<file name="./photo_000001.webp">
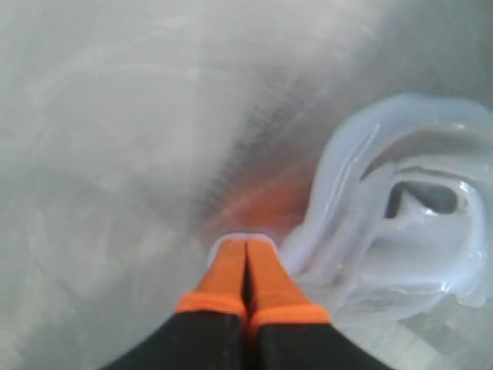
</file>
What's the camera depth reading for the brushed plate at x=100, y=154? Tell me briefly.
Somewhere near 10.9 centimeters.
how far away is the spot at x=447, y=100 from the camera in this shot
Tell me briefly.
About 10.0 centimeters.
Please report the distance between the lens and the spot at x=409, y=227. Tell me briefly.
11.3 centimeters from the camera.
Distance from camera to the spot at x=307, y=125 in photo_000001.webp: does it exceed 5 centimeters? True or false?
true
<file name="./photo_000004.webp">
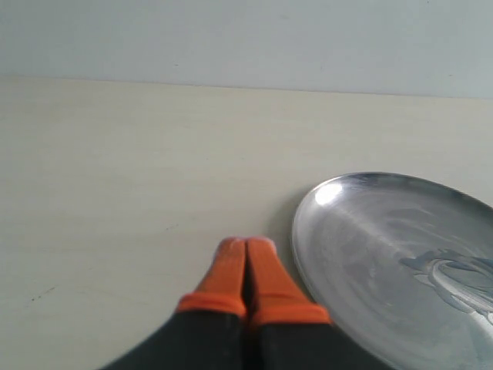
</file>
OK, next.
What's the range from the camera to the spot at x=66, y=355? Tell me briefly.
26.1 centimeters, roughly.
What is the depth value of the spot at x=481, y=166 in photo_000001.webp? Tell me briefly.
It's 10.6 centimeters away.
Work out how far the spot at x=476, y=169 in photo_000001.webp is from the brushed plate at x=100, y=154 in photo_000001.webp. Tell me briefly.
10.6 centimeters
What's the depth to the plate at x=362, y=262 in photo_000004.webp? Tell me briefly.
I'd say 35.4 centimeters.
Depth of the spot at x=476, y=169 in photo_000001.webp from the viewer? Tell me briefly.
Estimated at 10.7 centimeters.
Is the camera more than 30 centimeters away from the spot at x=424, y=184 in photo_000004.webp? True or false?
true
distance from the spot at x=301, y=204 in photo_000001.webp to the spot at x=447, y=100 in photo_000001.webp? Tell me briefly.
Straight line: 4.7 centimeters.
